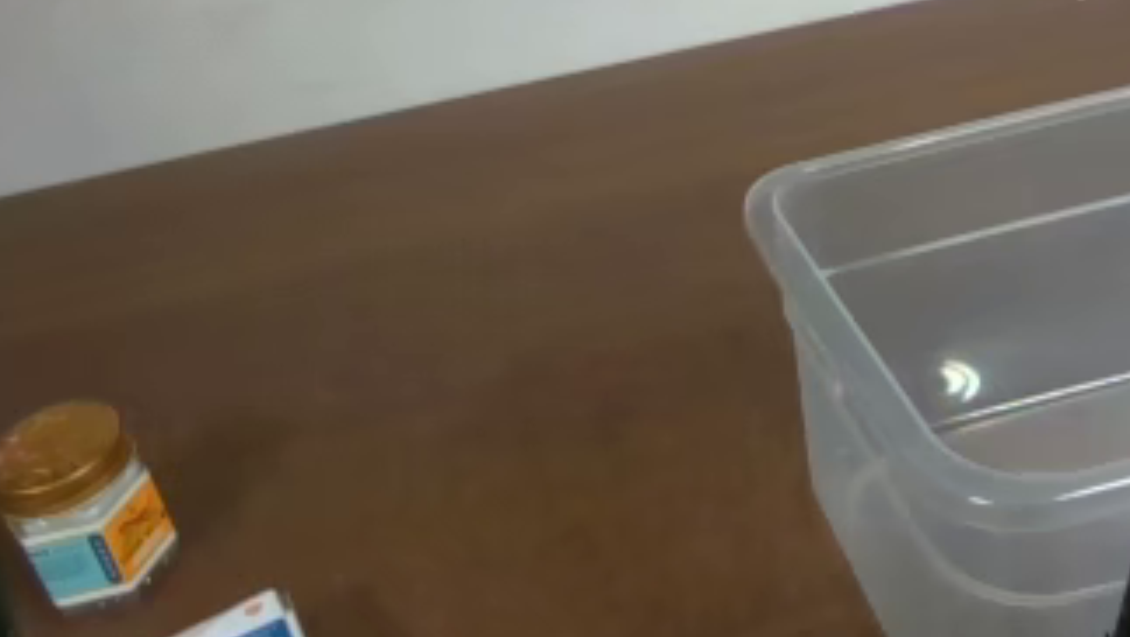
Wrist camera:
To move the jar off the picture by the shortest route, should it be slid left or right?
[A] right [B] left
B

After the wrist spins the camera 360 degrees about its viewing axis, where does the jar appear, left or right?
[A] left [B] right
A

